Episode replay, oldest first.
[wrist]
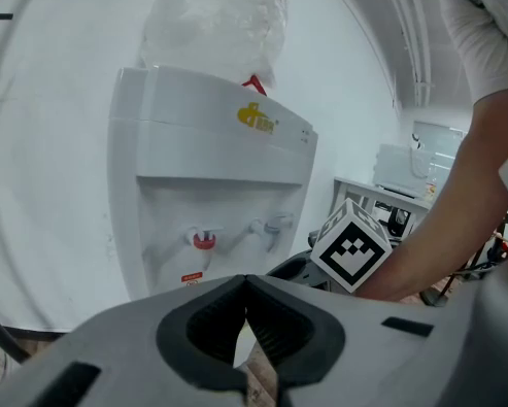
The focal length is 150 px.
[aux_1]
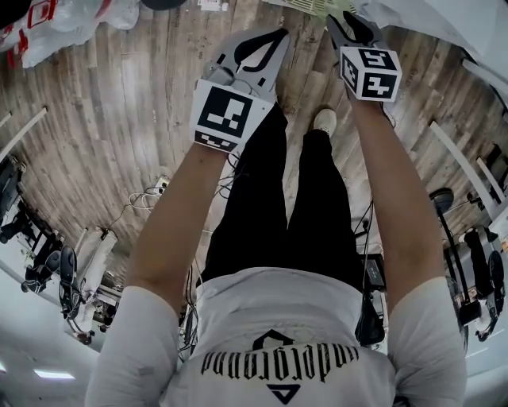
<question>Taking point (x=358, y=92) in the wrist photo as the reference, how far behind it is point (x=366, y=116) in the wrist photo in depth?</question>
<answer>15.1 cm</answer>
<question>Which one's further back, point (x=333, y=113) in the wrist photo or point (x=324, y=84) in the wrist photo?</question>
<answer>Point (x=333, y=113) in the wrist photo</answer>
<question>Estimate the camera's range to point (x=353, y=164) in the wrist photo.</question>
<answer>108.1 cm</answer>
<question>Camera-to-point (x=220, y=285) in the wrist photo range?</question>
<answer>9.1 cm</answer>
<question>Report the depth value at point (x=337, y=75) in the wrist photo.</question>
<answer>71.2 cm</answer>
